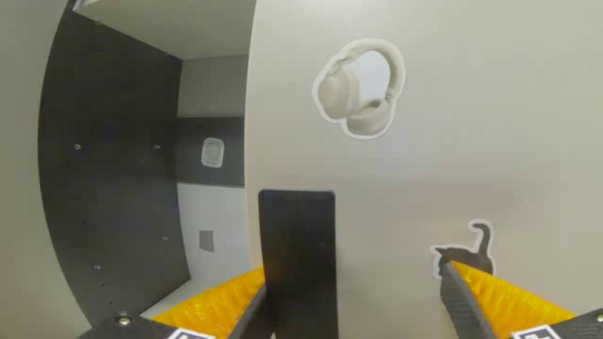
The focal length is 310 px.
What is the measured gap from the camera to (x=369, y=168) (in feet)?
0.447

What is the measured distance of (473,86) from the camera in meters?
0.122

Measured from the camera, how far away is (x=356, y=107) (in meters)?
0.134

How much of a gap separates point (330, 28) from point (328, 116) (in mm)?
50

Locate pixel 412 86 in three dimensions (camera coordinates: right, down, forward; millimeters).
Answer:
(51, -44, 128)

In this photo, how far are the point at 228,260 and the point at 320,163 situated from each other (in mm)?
451

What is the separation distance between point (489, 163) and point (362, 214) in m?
0.068

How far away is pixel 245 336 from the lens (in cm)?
9.5

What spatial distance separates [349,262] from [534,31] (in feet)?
0.565

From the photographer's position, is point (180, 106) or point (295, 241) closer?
point (295, 241)

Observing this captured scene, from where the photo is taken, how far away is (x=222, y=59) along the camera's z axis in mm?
476

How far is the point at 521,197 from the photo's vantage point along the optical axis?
123 millimetres

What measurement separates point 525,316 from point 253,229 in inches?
5.04

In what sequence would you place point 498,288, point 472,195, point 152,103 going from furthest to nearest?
point 152,103 > point 472,195 > point 498,288

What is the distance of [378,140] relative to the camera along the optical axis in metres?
0.134

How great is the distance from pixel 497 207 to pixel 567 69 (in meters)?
0.098

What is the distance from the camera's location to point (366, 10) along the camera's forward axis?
0.420 feet

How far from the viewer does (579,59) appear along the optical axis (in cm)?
10.5

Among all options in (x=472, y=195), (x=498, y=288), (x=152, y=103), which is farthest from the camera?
(x=152, y=103)

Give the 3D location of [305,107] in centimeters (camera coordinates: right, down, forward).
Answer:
(0.2, -3.3, 13.9)

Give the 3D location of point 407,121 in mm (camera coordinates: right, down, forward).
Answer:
(48, -25, 130)

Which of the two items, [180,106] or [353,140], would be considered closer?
[353,140]

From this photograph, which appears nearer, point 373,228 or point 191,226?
point 373,228
